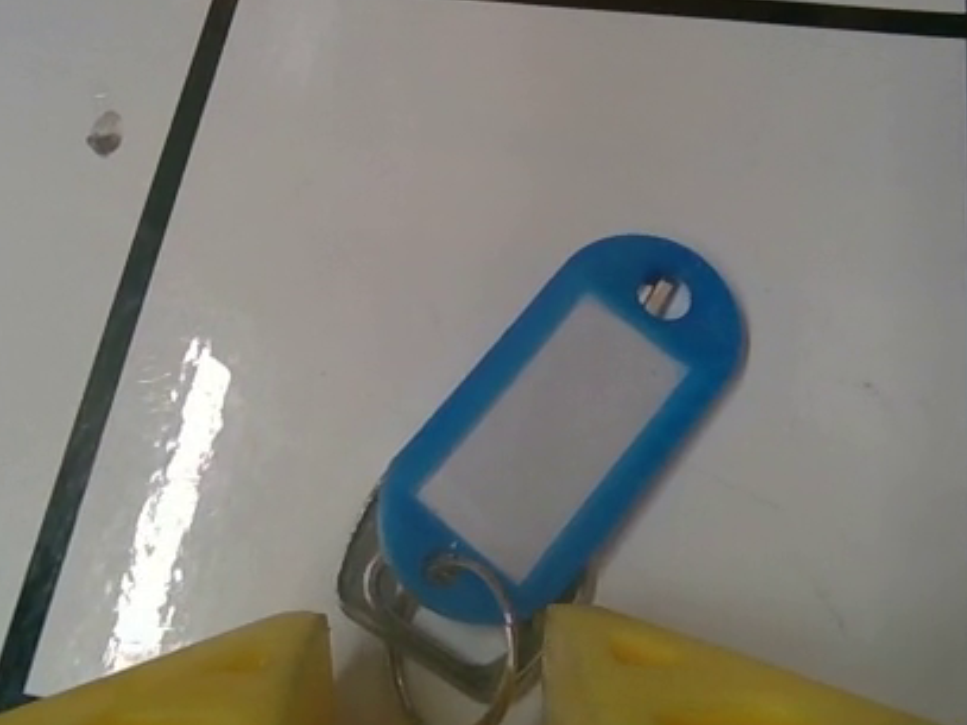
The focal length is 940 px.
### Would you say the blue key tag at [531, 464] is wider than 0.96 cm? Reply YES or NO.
YES

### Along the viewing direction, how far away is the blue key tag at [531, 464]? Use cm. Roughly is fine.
10 cm

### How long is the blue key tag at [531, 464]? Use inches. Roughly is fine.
2 in

